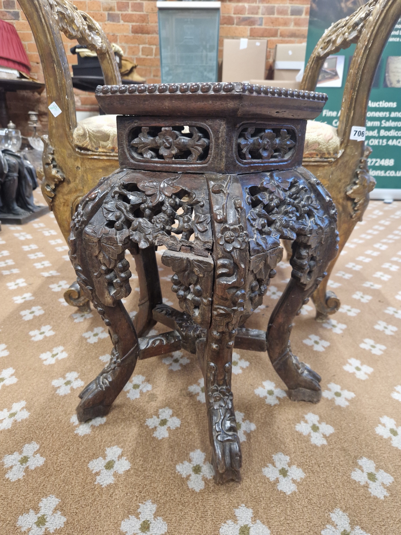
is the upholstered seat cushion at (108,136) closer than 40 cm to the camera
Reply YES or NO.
NO
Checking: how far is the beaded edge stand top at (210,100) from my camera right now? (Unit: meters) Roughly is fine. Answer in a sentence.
The range from the camera to the beaded edge stand top at (210,100) is 0.53 m.
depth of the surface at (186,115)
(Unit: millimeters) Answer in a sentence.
The distance from the camera to the surface at (186,115) is 561 mm.
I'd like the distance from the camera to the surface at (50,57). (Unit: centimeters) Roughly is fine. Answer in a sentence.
The camera sees the surface at (50,57) at a depth of 84 cm.
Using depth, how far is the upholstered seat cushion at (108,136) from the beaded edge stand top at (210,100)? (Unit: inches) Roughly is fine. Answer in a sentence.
A straight line from the upholstered seat cushion at (108,136) to the beaded edge stand top at (210,100) would be 16 in long.
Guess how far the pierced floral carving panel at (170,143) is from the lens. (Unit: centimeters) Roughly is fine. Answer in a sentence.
The pierced floral carving panel at (170,143) appears at a camera distance of 58 cm.
